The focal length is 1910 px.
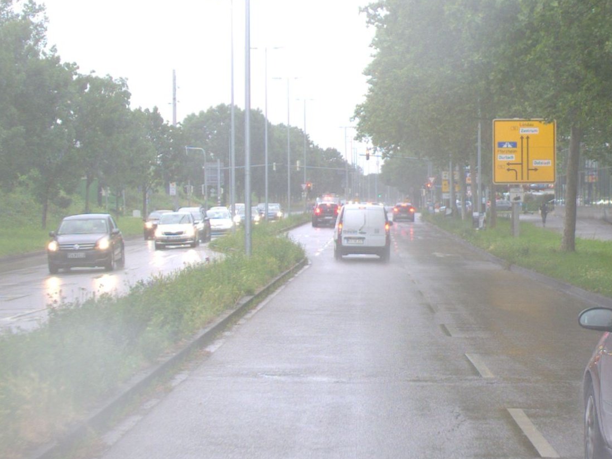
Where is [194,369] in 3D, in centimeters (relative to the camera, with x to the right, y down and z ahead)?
(-104, 130, 1785)

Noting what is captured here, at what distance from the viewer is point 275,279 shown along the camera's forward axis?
3501cm

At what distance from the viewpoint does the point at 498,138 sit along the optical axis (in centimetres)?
7853

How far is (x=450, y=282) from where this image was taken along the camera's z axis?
3093 inches

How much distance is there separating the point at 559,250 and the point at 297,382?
1387 inches

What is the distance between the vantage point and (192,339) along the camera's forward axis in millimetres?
19801

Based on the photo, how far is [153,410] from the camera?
1450 cm

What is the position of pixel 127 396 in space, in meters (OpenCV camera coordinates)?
(-1.31, 1.22, 14.11)

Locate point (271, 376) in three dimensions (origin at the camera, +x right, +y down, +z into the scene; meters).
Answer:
(-0.32, 1.32, 17.34)

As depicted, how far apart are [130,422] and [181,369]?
147 inches

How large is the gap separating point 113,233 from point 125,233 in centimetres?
50

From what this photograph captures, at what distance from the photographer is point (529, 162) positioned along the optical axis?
78424 mm

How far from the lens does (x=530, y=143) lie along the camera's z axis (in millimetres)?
78417

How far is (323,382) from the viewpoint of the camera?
55.4ft

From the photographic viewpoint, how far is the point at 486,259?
259ft
